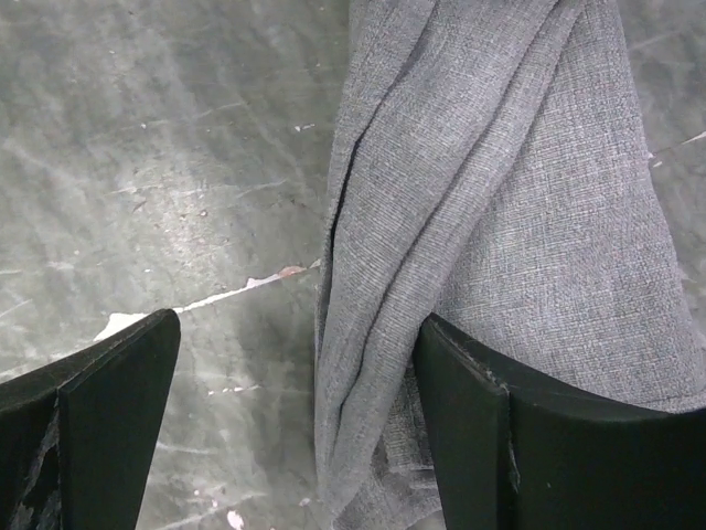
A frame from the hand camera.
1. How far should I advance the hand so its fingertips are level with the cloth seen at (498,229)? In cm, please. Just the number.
2.3
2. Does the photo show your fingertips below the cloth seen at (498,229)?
yes
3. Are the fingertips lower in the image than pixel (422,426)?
no
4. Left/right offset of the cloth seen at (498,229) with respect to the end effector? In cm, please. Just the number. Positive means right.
+6.4
